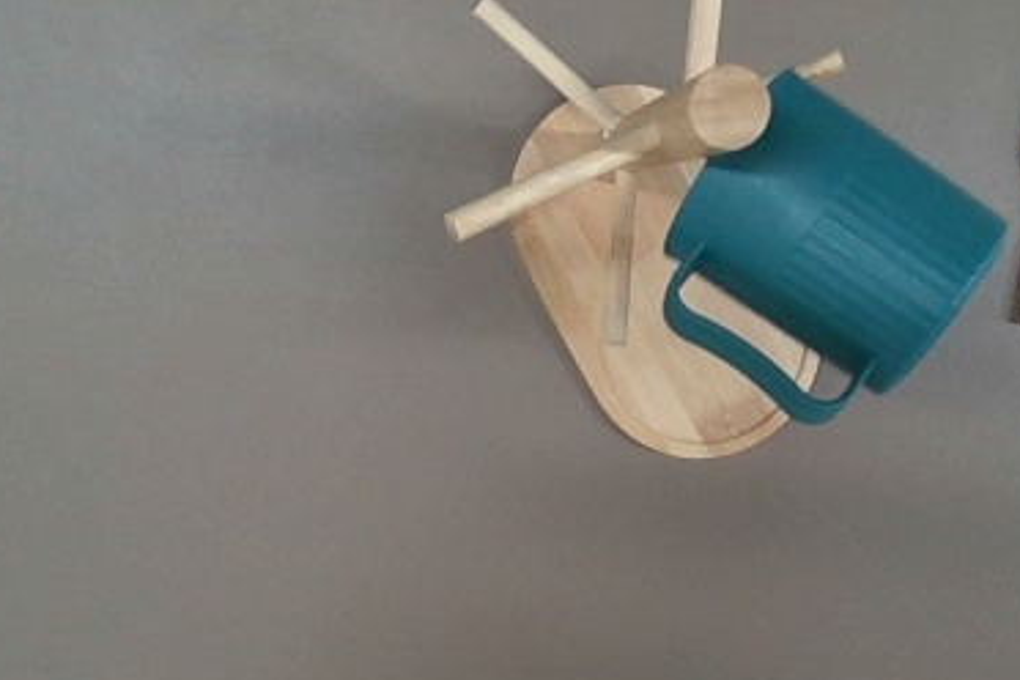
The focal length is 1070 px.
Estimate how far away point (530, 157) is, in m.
0.572
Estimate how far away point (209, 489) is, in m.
0.589
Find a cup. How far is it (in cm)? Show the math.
Location: (823, 226)
Opposite edges: (701, 174), (933, 344)
Size in pixels = sqrt((933 - 701)**2 + (344 - 174)**2) = 288 px
Physical size ~ 9.7 cm
Distance = focal length * physical size / size in pixels = 1070 * 9.7 / 288 = 36.0 cm
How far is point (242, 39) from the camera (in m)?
0.556
